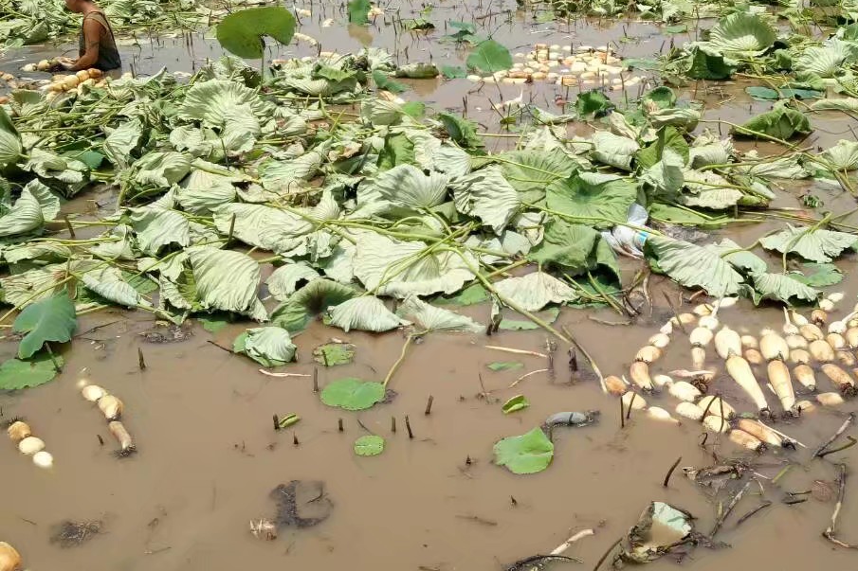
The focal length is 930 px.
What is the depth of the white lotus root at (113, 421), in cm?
258.2
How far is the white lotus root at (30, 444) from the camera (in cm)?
245.9
